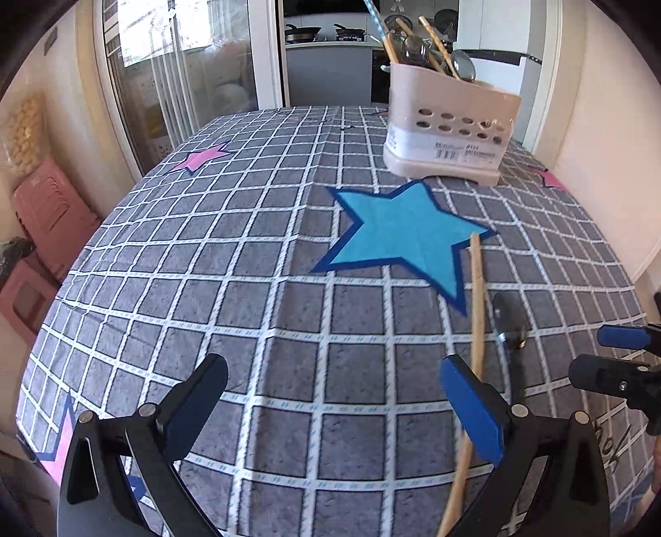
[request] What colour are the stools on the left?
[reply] Pink
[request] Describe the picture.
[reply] A robot's or hand-held gripper's black jaws reach over a table with a grey checked, star-patterned cloth, on which lie a wooden stick and a dark utensil near a pale holder full of utensils.
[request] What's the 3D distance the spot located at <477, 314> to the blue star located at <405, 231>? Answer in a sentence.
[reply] It comes to 3.6 inches.
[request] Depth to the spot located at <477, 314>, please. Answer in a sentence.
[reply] It's about 6.0 inches away.
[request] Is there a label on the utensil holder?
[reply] Yes, there is a label with a barcode on it.
